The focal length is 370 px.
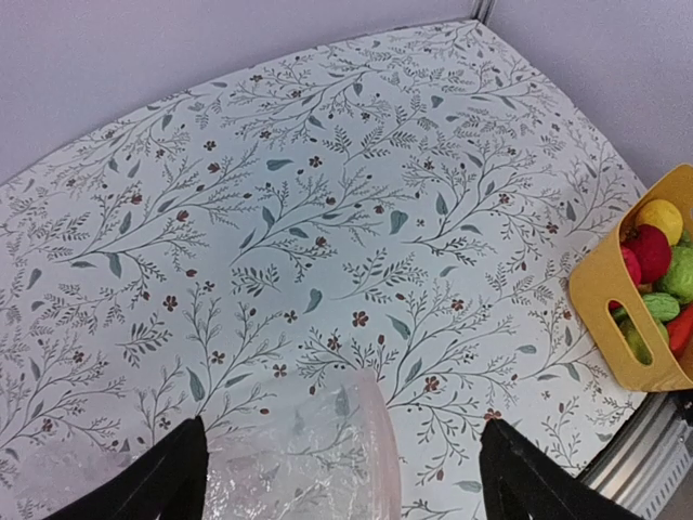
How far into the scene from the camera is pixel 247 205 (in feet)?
1.34

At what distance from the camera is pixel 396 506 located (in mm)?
285

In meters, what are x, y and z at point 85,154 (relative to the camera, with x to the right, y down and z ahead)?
(-0.376, -0.147, 0.435)

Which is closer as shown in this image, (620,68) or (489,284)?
(489,284)

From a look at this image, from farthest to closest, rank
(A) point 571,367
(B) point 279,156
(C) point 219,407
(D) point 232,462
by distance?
(B) point 279,156
(A) point 571,367
(C) point 219,407
(D) point 232,462

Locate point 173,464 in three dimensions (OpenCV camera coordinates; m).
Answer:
(-0.042, 0.051, 0.074)

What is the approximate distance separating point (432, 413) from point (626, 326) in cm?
24.8

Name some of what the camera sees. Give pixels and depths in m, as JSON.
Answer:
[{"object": "bag", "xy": [292, 466], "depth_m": 0.298}, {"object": "basket", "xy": [639, 309], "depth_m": 0.261}]

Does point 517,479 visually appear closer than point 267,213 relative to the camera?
Yes

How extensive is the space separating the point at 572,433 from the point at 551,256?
21.3 cm

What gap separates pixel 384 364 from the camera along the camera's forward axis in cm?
34.4

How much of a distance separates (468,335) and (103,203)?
46.2 cm

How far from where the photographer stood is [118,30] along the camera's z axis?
0.36 metres

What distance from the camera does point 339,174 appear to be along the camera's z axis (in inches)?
17.10

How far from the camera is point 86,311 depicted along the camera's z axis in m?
0.34

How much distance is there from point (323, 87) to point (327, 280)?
0.980 ft

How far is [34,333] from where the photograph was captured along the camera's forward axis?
32.4 cm

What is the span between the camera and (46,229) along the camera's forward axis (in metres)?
0.38
